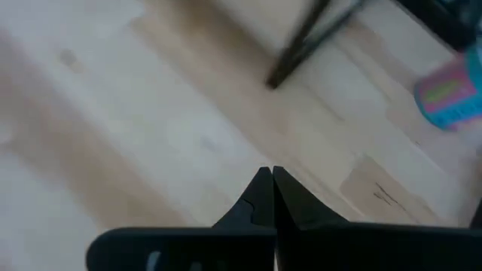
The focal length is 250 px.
**Question:** Calling sorted(objects, key=lambda o: o.y) on pixel coordinates with y pointing down, which is first, the shelf leg near x=302, y=45 or the blue can near x=450, y=95?
(1) the blue can
(2) the shelf leg
**Answer:** 2

**Question:** If every pixel's x is replaced by image width minus x, does the shelf leg near x=302, y=45 then sit to the right or left of the blue can near x=450, y=95?
(1) right
(2) left
**Answer:** 1

**Question:** From the camera's view, if a tape measure were pulled out from the blue can near x=450, y=95 to reach the gripper, which way would it extend, left or right?
(1) right
(2) left
**Answer:** 2

